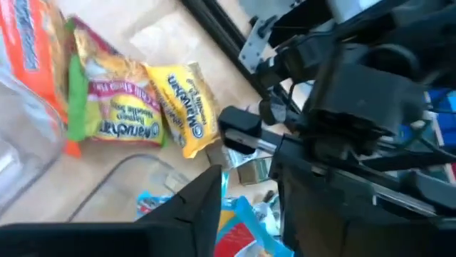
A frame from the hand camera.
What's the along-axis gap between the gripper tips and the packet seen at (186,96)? approximately 20.5 centimetres
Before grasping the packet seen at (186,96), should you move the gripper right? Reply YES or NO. NO
